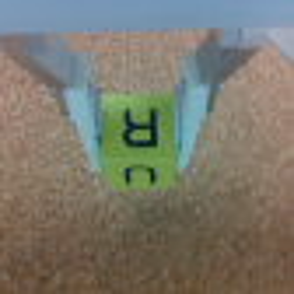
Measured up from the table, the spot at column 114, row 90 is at 0.0 cm.
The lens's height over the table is 25.5 cm.
